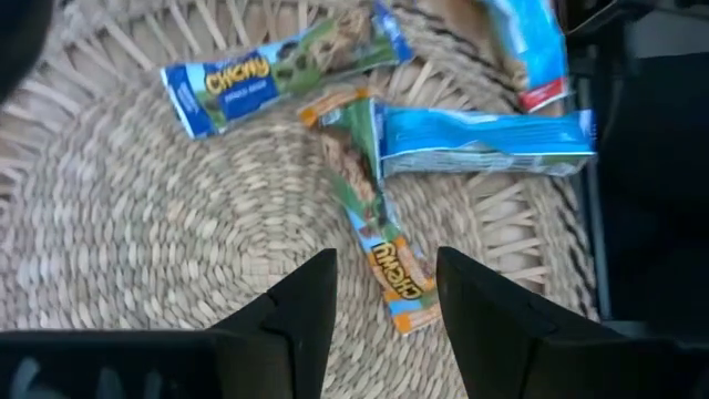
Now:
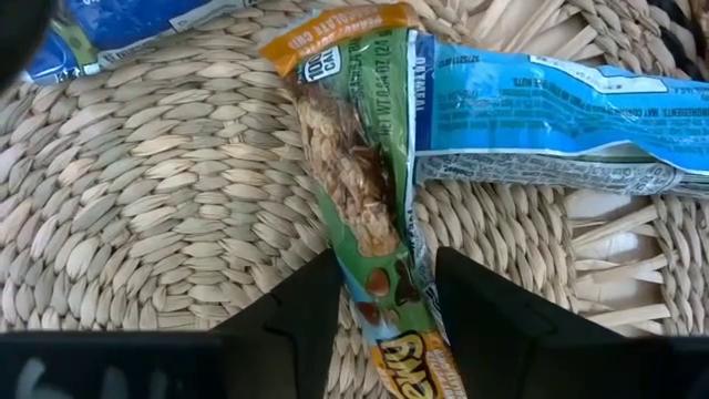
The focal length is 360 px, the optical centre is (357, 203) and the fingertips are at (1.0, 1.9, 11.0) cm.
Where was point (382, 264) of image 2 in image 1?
[370, 205]
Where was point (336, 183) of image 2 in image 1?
[342, 168]
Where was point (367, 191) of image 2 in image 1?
[358, 170]
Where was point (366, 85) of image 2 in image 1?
[353, 123]
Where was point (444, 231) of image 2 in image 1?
[403, 203]
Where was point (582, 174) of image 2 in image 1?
[464, 160]
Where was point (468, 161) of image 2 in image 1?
[407, 158]
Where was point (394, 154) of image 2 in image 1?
[371, 155]
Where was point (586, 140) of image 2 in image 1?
[459, 143]
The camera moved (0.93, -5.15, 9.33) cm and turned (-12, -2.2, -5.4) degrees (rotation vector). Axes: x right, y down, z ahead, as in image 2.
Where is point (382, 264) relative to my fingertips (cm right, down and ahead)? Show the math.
Match in image 1: (370, 205)
Lens distortion: small
With the camera's turn undone = (370, 205) rotated by (12, 2.2, 5.4) degrees = (388, 131)
Shift in y = 131 - 264 = -133 px
Pixels from centre = 131 - 203 = -72 px
Depth = (focal length × move down - pixels from centre × move ahead) / shift = (360 × (-5.15) - (-72) × 9.33) / (-133) = (-1854 - (-671.76)) / (-133) = -1182.24 / (-133) = 8.9 cm
Right of the camera = (x - centre x) × depth / focal length = (382 - 357) × 8.9 / 360 = 0.6 cm
Down from the camera = (y - centre y) × depth / focal length = (264 - 203) × 8.9 / 360 = 1.5 cm
From the fingertips = (right, down, depth) - fingertips = (0.6, 1.5, 8.9) - (1.0, 1.9, 11.0) = (-0.4, -0.4, -2.1) cm
Between the fingers? maybe
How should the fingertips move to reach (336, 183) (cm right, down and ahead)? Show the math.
Match in image 1: (342, 168)
Lens distortion: small
With the camera's turn undone = (342, 168) rotated by (12, 2.2, 5.4) degrees = (363, 89)
Shift in y = 89 - 183 = -94 px
Pixels from centre = 89 - 203 = -114 px
Depth = (focal length × move down - pixels from centre × move ahead) / shift = (360 × (-5.15) - (-114) × 9.33) / (-94) = (-1854 - (-1063.62)) / (-94) = -790.38 / (-94) = 8.4 cm
Right of the camera = (x - centre x) × depth / focal length = (336 - 357) × 8.4 / 360 = -0.5 cm
Down from the camera = (y - centre y) × depth / focal length = (183 - 203) × 8.4 / 360 = -0.5 cm
From the fingertips = (right, down, depth) - fingertips = (-0.5, -0.5, 8.4) - (1.0, 1.9, 11.0) = (-1.5, -2.4, -2.6) cm
Between the fingers? no
